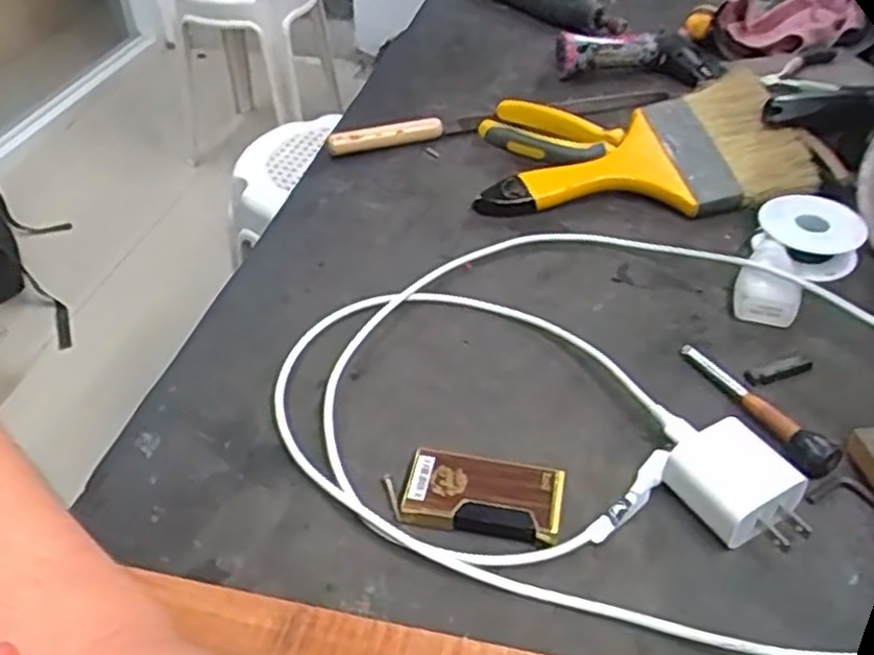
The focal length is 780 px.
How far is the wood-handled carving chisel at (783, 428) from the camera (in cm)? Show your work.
Edges: (680, 353), (836, 467)
Actual size parallel to the image plane ~ 9.7 cm
Size in pixels = sqrt((836 - 680)**2 + (467 - 353)**2) = 193 px
Depth = focal length * actual size / size in pixels = 780 * 9.7 / 193 = 39.2 cm
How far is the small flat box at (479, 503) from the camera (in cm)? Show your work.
Edges: (403, 484), (561, 511)
Actual size parallel to the image plane ~ 7.2 cm
Size in pixels = sqrt((561 - 403)**2 + (511 - 484)**2) = 160 px
Depth = focal length * actual size / size in pixels = 780 * 7.2 / 160 = 35.1 cm
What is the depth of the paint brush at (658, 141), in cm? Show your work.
Edges: (473, 202), (811, 156)
Actual size parallel to the image plane ~ 23.5 cm
Size in pixels = sqrt((811 - 473)**2 + (202 - 156)**2) = 341 px
Depth = focal length * actual size / size in pixels = 780 * 23.5 / 341 = 53.8 cm
